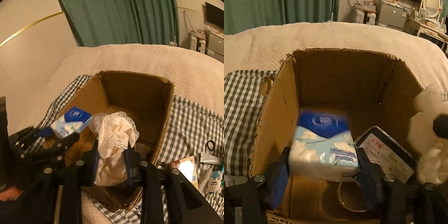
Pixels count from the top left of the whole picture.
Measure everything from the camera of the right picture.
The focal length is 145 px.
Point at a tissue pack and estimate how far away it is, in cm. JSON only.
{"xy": [323, 145], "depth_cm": 10.0}
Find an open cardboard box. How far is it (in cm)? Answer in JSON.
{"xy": [348, 75], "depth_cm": 27.2}
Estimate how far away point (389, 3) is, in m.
1.321
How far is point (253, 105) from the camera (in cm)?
31.4
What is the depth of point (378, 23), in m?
1.549
